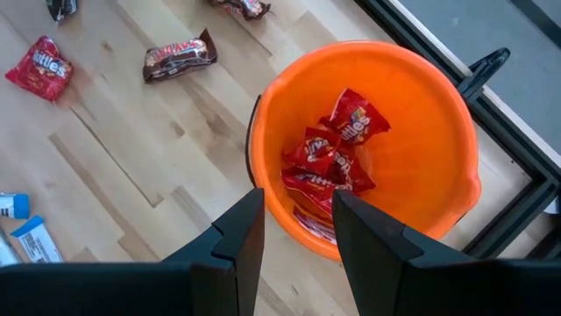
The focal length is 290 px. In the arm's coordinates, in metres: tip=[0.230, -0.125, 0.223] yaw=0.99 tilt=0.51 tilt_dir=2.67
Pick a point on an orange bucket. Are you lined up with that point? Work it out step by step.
Orange bucket: at (439, 123)
Going straight down, the gripper lands at: (300, 201)
Error right in the picture ≈ 0.112 m
Error up in the picture ≈ 0.064 m
Picture right, in the arm's axes = (cos(yaw), sin(yaw)) = (cos(0.99), sin(0.99)) = (0.549, 0.836)
Picture up, in the arm's axes = (-sin(yaw), cos(yaw)) = (-0.836, 0.549)
Move = error right × picture right + error up × picture up = 0.112 × (0.549, 0.836) + 0.064 × (-0.836, 0.549) = (0.008, 0.129) m
Goal = tip + move = (0.230, -0.125) + (0.008, 0.129) = (0.238, 0.004) m
Distance to move = √(0.008² + 0.129²) = 0.129 m
Lined up (within 0.02 m)? 0.129 ≥ 0.02, so no
